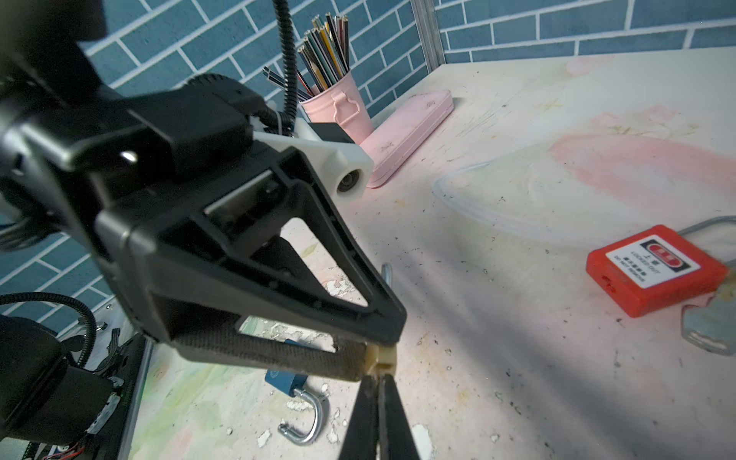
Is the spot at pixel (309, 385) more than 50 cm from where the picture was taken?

No

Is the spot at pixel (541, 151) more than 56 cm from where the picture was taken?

No

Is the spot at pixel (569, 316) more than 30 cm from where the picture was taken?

No

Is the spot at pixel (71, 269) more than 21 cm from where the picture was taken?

Yes

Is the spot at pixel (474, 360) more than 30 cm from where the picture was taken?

No

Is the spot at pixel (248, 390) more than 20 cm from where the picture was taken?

Yes

